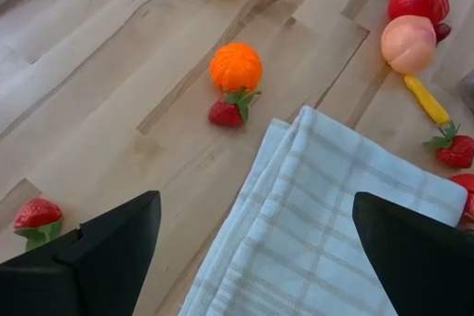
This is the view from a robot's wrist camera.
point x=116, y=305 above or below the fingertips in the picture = Below.
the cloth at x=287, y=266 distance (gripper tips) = 14.7 centimetres.
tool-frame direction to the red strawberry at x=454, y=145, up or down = Down.
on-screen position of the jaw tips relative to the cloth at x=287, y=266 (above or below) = Above.
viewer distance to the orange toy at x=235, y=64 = 28.8 centimetres.
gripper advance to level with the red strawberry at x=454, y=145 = 17.8 centimetres.
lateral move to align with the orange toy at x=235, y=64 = Left by 0.7 centimetres.
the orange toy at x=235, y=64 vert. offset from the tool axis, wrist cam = Up by 3.6 centimetres.
